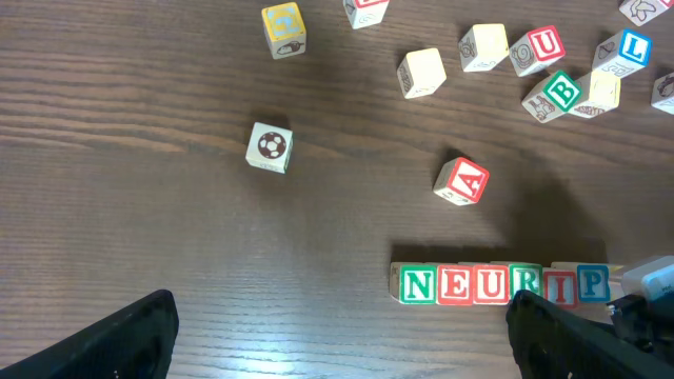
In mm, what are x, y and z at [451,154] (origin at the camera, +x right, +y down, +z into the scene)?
(102, -33, 313)

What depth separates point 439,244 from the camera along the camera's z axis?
0.30 meters

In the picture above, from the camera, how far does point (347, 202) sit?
29.5cm

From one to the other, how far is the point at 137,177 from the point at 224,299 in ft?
0.40

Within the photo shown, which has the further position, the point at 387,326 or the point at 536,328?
the point at 387,326

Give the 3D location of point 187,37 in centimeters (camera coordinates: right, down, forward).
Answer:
(-13.4, -13.5, 29.9)

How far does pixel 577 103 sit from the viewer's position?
315 millimetres

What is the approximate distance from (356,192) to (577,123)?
0.23 metres

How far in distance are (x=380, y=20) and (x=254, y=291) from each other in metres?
0.27

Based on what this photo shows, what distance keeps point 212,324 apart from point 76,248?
12.2 cm

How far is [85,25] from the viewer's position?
290 mm

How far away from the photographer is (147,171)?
11.01 inches

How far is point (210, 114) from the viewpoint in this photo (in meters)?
0.29

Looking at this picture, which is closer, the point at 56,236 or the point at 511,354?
the point at 56,236

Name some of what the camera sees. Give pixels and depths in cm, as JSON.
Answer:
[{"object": "cube", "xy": [461, 181], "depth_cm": 27.8}]

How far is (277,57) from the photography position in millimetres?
302

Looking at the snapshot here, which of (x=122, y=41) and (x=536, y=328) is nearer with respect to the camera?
(x=536, y=328)

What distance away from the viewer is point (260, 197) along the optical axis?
28.8 cm
